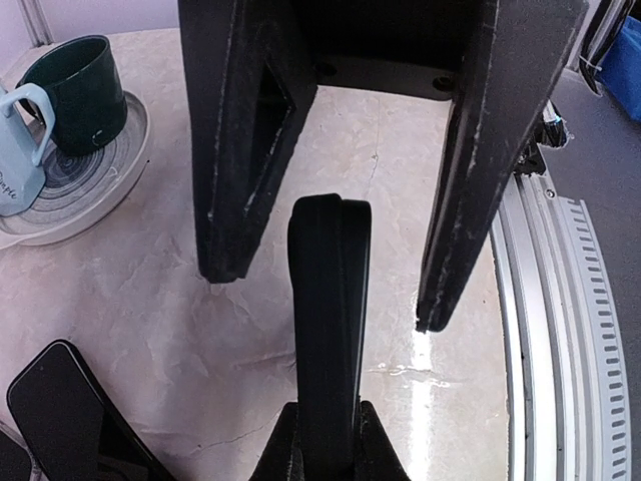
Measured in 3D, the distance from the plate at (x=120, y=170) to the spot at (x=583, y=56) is 703 mm.
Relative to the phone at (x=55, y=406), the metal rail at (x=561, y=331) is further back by 62 mm.
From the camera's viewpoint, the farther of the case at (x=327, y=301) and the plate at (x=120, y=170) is the plate.
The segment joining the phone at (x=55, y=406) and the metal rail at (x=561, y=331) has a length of 369 mm.
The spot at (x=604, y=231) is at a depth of 281 mm.
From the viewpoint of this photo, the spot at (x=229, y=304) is 228 mm away.
